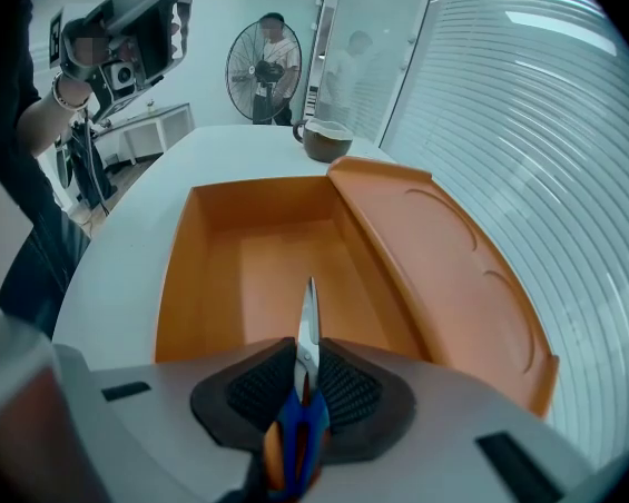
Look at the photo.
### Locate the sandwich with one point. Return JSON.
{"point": null}

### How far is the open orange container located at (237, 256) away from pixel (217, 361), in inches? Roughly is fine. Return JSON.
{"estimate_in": 4}

